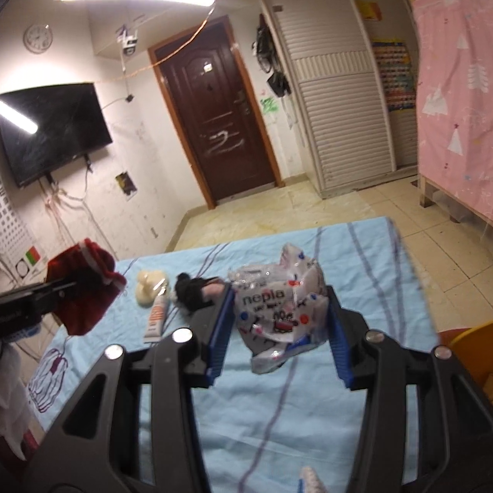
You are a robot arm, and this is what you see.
[request] Tell me the distance from the viewpoint to the white plastic wrapper located at 281,301.
[reply] 10.1 centimeters
[request] width check, the white plastic wrapper located at 281,301 vs 1.8 centimeters: is it wider
[reply] Yep
